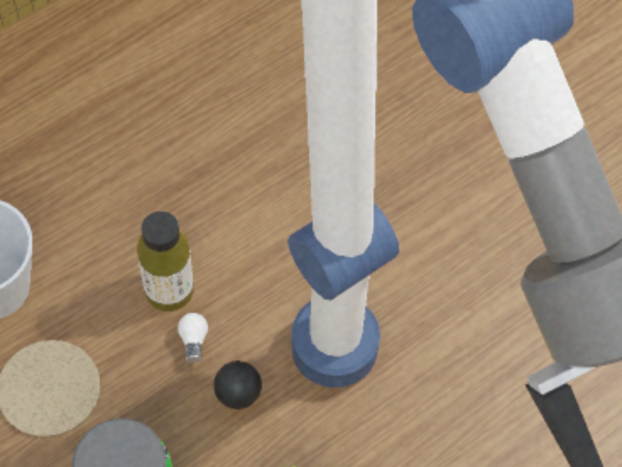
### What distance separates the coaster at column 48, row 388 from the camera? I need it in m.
1.20

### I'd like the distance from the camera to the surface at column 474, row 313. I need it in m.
1.25

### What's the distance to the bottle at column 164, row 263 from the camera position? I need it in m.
1.17

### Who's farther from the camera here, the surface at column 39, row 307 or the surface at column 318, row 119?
surface at column 39, row 307

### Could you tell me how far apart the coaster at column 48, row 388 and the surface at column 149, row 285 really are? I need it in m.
0.12

